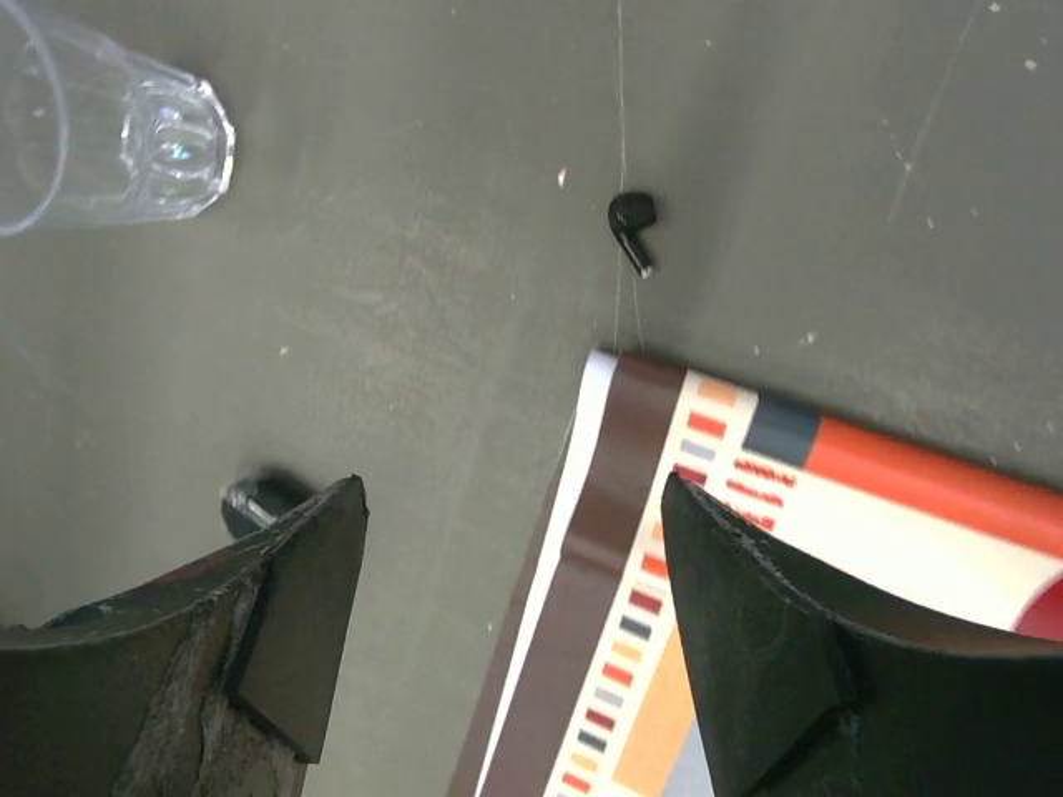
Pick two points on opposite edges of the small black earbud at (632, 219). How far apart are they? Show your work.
Physical size ≈ 2.6 cm
Edge pixels: (632, 191), (632, 263)
Size in the image = 263 - 191 = 72 px
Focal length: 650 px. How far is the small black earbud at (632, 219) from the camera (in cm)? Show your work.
Depth = focal length * physical size / size in the image = 650 * 2.6 / 72 = 23.5 cm
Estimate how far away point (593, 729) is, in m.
0.313
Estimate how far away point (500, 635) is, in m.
0.317
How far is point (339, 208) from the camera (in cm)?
29.0
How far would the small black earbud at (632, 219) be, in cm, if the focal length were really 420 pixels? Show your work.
Depth = focal length * physical size / size in the image = 420 * 2.6 / 72 = 15.2 cm
